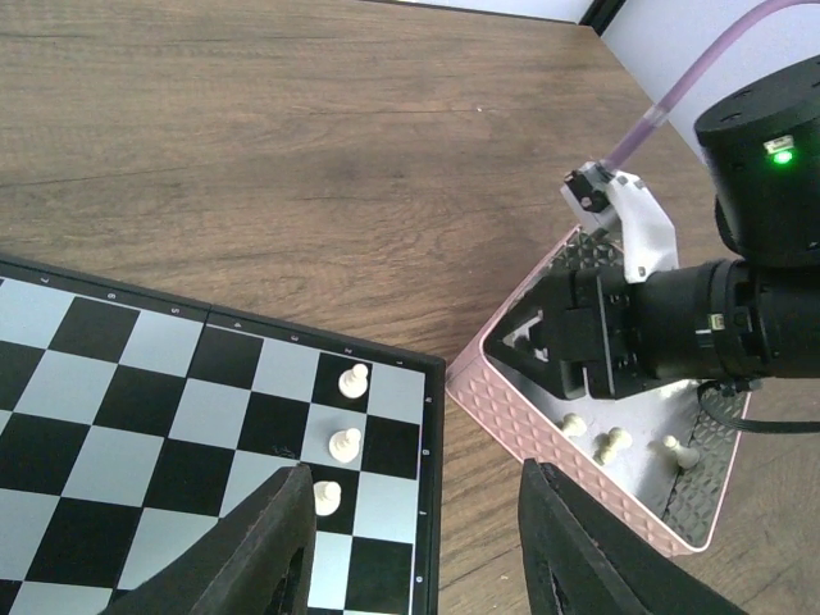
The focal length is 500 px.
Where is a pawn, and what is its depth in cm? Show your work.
Position in the image: (687, 455)
Edges: (663, 443), (696, 463)
Size in pixels = sqrt((696 - 663)^2 + (463 - 443)^2) = 39 px
Physical size: about 2.8 cm
Depth = focal length * physical size / size in pixels = 500 * 2.8 / 39 = 35.9 cm
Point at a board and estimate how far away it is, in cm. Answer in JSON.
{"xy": [151, 406], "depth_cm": 24.0}
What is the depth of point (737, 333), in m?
0.213
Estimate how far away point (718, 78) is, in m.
0.630
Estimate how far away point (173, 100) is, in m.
0.364
